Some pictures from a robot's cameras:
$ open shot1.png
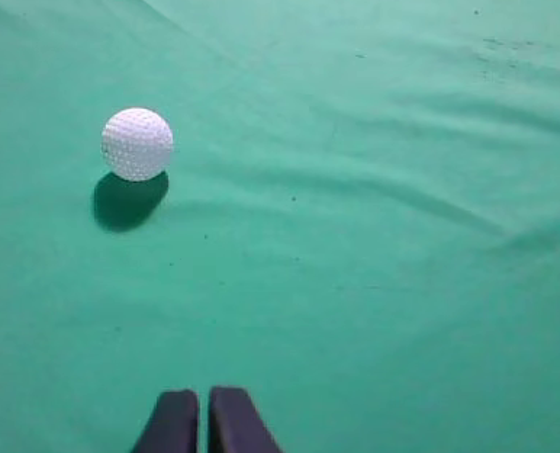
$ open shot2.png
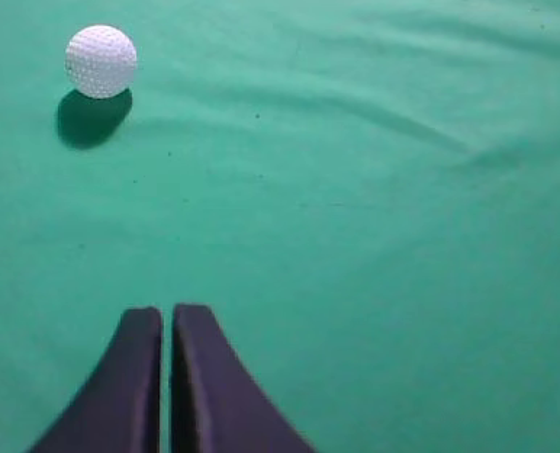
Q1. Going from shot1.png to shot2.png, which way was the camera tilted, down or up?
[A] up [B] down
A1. [B] down

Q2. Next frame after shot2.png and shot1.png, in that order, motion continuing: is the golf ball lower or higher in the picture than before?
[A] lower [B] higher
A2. [A] lower

